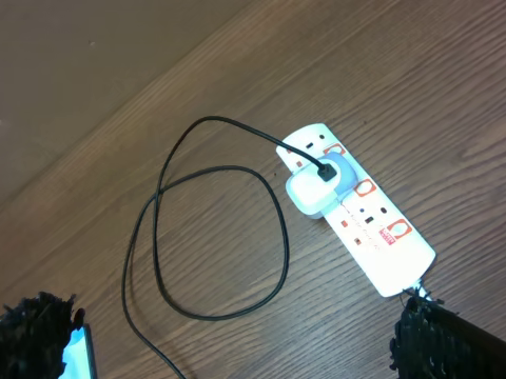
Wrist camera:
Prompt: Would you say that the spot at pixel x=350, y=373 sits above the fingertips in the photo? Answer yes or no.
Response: No.

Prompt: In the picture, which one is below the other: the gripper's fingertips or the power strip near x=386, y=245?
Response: In the picture, the gripper's fingertips are below the power strip near x=386, y=245.

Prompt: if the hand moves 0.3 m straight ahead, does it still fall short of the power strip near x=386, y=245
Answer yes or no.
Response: no

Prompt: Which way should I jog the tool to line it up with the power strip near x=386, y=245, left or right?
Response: From what I can see, right.

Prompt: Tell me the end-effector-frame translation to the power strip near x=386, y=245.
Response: It's 0.144 m to the right, 0.118 m down and 0.208 m forward in the gripper's frame.

